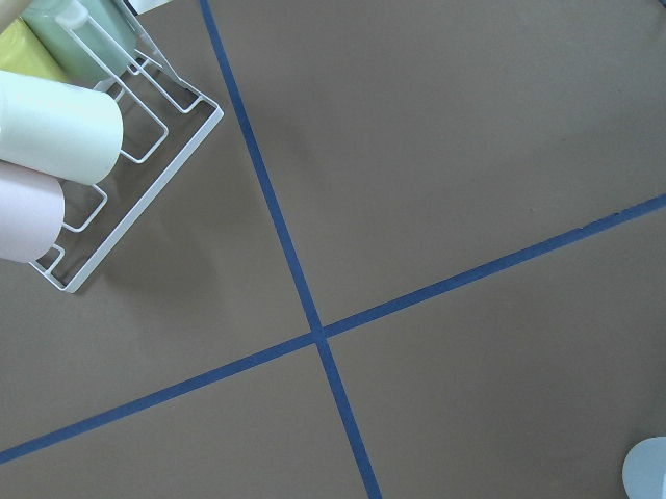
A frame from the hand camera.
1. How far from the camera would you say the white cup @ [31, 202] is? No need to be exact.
~36 cm.
